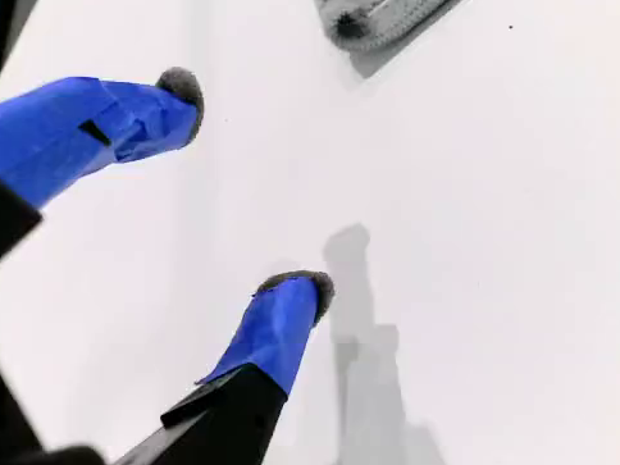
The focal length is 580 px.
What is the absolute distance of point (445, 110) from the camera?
0.157 meters

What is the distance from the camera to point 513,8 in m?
0.145

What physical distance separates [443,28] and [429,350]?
0.091 metres

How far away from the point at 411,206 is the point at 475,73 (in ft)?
0.130

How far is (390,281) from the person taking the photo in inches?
6.38

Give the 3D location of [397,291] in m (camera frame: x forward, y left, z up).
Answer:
(0.159, -0.024, -0.016)

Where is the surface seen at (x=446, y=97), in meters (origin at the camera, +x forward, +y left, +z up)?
(0.157, -0.038, 0.037)

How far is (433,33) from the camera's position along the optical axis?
6.56 inches

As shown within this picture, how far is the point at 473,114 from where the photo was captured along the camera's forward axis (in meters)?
0.149

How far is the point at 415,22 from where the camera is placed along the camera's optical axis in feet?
0.578

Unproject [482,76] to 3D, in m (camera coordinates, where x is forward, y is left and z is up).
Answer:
(0.148, -0.045, 0.041)

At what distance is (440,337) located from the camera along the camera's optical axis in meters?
0.146

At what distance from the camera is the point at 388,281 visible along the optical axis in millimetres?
163

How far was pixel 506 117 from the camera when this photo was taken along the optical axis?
0.141 meters

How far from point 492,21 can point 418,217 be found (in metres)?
0.056

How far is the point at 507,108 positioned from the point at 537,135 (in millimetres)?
11
